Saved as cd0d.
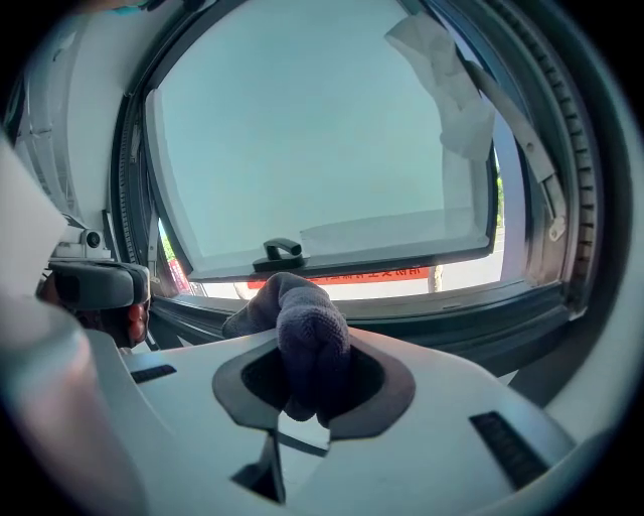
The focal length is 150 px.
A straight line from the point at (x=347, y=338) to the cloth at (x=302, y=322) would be 3 cm long.
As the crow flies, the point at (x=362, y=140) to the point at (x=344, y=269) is 21 cm.
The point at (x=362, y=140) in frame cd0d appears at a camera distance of 20 cm.
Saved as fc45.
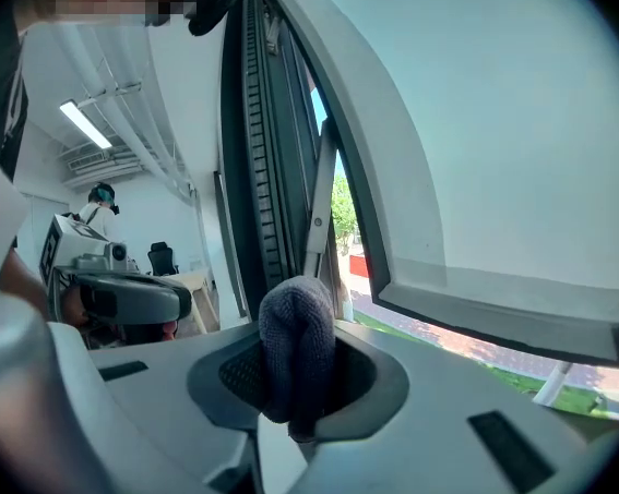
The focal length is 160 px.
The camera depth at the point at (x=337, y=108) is 19 cm.
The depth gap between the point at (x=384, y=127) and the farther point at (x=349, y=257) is 8 cm.
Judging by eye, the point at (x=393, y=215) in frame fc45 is 23 cm from the camera.
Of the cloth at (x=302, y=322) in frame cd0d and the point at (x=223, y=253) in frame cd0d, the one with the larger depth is the point at (x=223, y=253) in frame cd0d.
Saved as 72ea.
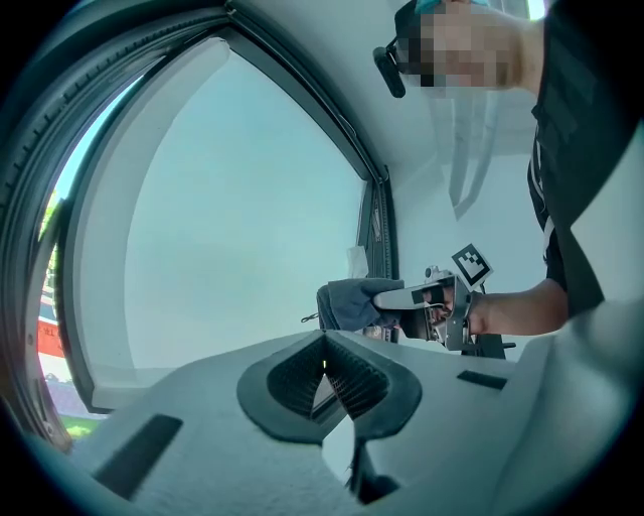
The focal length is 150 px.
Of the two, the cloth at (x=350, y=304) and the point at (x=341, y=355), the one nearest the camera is the point at (x=341, y=355).
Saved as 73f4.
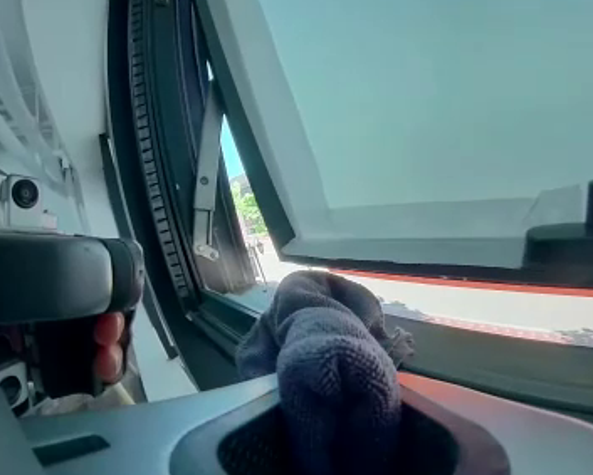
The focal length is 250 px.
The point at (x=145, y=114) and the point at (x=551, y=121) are 43 cm apart.
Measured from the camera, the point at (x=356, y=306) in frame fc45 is 29 cm away.
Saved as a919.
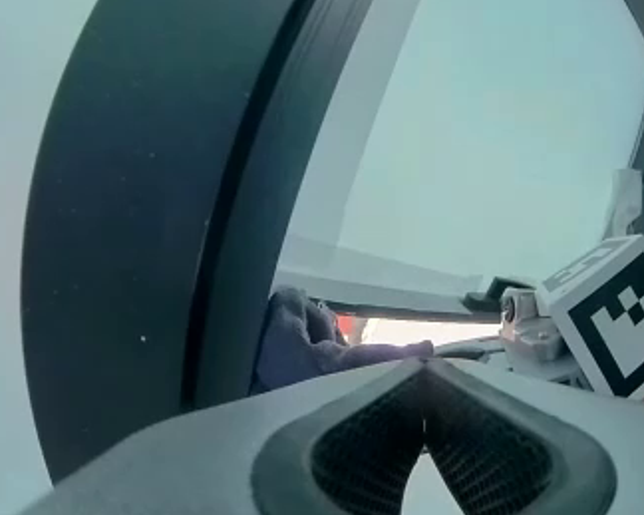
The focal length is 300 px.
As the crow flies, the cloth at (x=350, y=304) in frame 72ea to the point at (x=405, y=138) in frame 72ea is 75 cm.
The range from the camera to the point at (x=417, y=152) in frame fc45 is 17 cm.
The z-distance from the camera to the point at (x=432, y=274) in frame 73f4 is 21 cm.
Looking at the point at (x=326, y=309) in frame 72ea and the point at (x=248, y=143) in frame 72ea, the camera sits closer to the point at (x=326, y=309) in frame 72ea.
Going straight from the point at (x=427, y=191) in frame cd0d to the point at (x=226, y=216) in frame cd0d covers 42 cm.
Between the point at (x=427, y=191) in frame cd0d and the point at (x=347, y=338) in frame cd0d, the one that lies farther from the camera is the point at (x=427, y=191) in frame cd0d.
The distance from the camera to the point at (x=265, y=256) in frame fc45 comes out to 18 cm.
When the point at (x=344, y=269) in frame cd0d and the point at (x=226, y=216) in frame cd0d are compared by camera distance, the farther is the point at (x=226, y=216) in frame cd0d.
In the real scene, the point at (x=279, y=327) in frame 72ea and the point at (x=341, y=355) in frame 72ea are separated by 34 cm, point to point.
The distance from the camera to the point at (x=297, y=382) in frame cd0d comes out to 7 cm.
